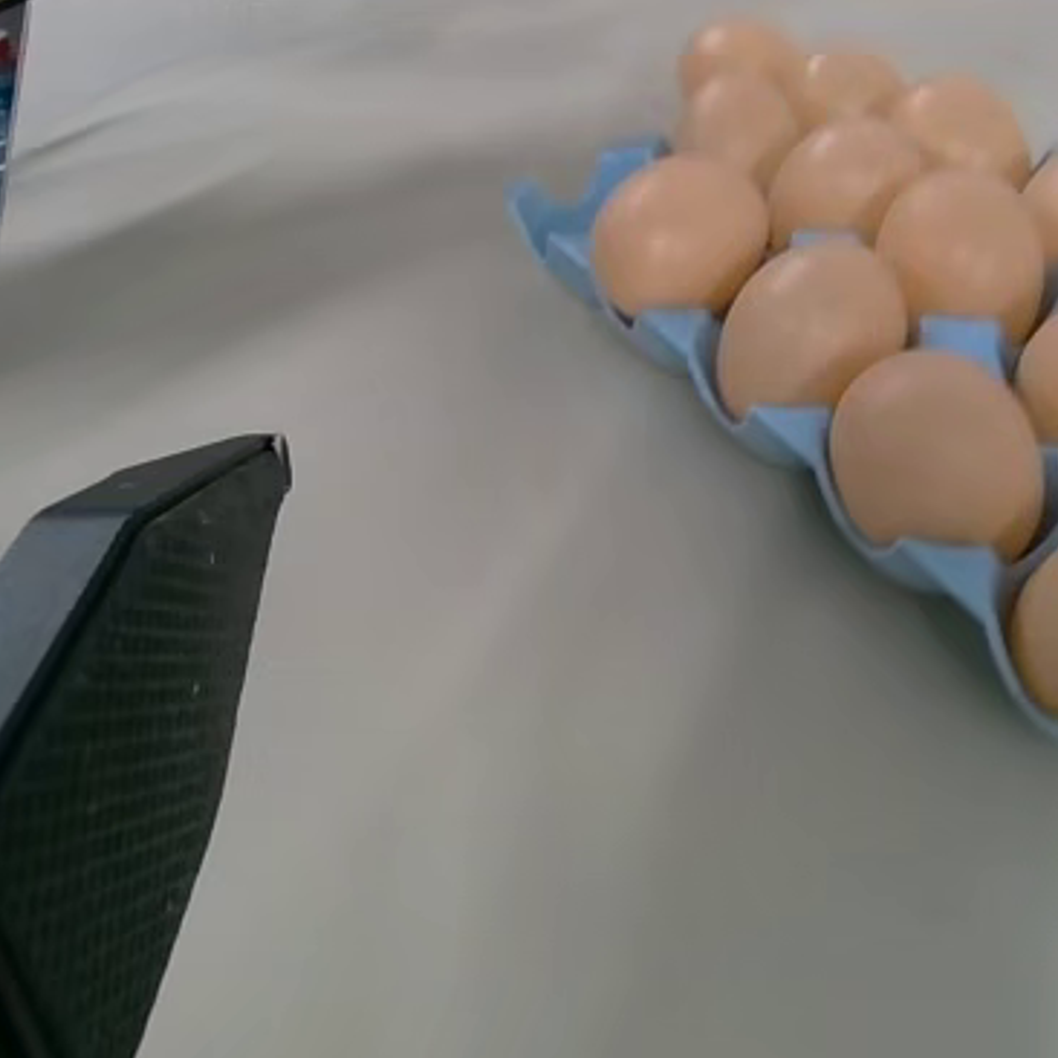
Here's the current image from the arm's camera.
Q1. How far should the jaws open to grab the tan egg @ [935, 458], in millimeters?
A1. A grasp on the tan egg @ [935, 458] requires a jaw opening of about 43 mm.

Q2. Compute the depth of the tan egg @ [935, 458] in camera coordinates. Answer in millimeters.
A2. The tan egg @ [935, 458] is at a depth of 239 mm.

